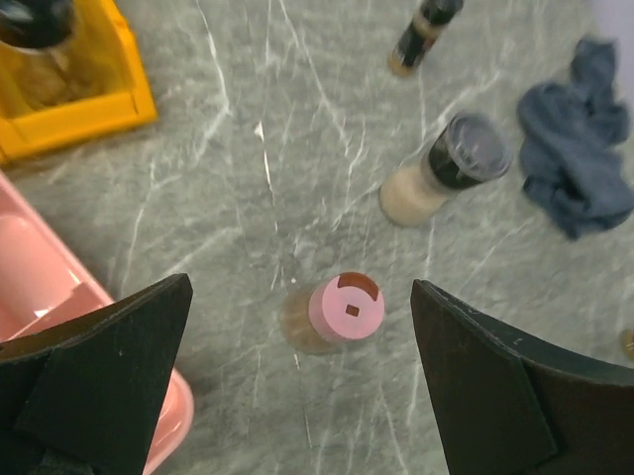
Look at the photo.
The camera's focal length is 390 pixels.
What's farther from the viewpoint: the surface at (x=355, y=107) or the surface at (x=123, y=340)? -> The surface at (x=355, y=107)
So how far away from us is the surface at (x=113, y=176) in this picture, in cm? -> 34.8 cm
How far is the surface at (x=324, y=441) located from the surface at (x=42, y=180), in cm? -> 33.4 cm
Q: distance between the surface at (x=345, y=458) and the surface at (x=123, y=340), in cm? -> 30.4 cm
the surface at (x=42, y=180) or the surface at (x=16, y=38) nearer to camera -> The surface at (x=16, y=38)
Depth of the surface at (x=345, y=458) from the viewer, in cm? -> 34.0 cm
